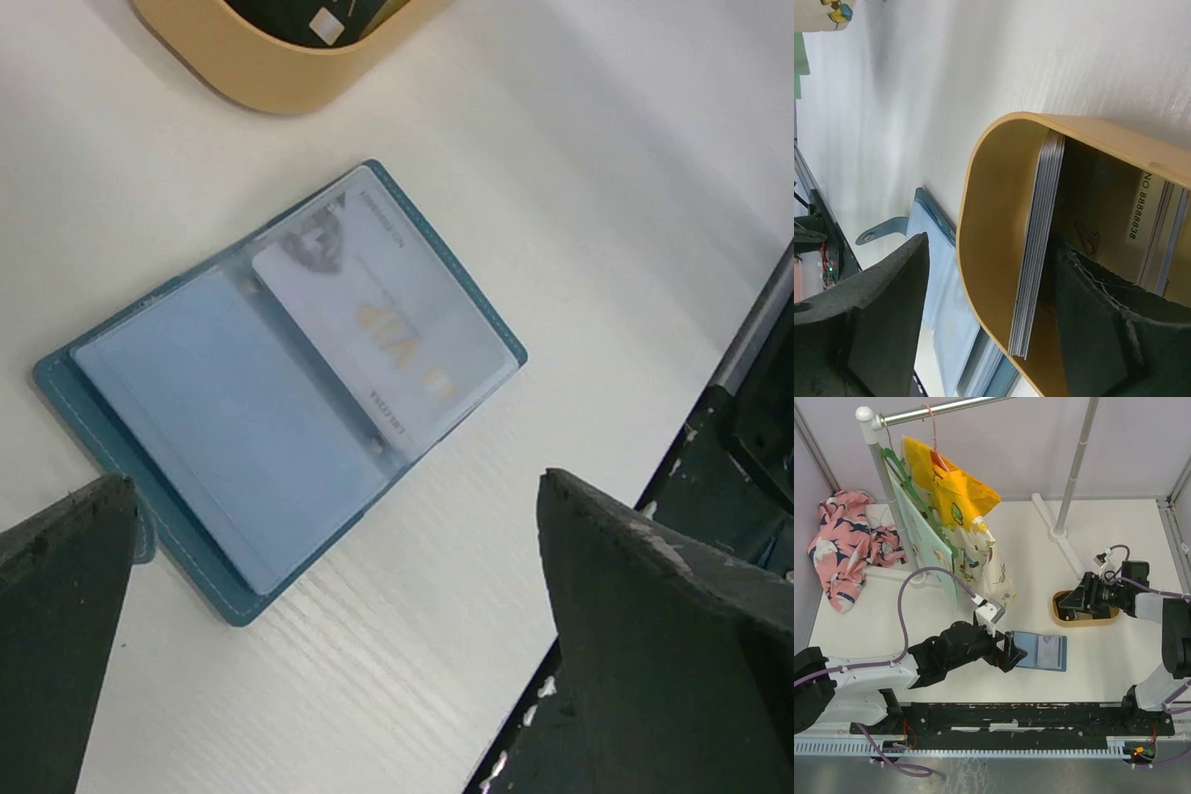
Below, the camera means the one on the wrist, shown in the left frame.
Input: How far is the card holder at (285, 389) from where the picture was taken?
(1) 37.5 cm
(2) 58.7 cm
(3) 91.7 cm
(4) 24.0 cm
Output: 4
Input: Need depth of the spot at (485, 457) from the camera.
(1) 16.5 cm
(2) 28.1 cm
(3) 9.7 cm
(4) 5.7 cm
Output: 2
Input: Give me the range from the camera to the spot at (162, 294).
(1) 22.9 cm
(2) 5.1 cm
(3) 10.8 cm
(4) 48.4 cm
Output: 1
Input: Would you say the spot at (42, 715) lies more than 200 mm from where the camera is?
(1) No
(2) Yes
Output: 1
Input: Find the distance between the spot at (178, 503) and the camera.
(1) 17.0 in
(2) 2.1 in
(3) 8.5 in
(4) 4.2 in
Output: 3
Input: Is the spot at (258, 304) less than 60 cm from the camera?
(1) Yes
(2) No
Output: 1
